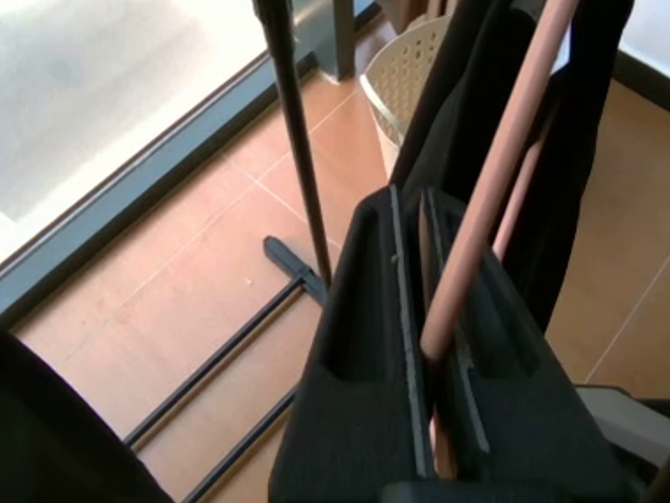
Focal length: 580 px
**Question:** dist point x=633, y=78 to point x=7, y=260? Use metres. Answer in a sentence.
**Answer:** The 3D distance between point x=633, y=78 and point x=7, y=260 comes to 1.51 m.

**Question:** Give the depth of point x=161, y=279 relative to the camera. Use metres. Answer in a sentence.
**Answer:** Point x=161, y=279 lies at roughly 1.24 m from the camera.

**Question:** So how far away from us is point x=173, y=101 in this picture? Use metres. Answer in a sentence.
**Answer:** The depth at point x=173, y=101 is 1.37 m.

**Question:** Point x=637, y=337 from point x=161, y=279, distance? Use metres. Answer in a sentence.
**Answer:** The vector from point x=637, y=337 to point x=161, y=279 has a length of 1.00 m.

